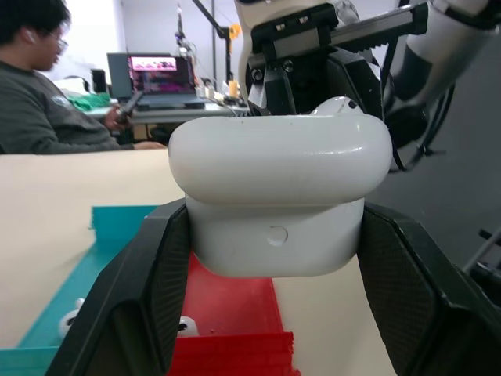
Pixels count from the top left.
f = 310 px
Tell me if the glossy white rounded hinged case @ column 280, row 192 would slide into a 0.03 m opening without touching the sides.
no

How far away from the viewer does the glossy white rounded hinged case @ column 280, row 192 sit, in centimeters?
7.4

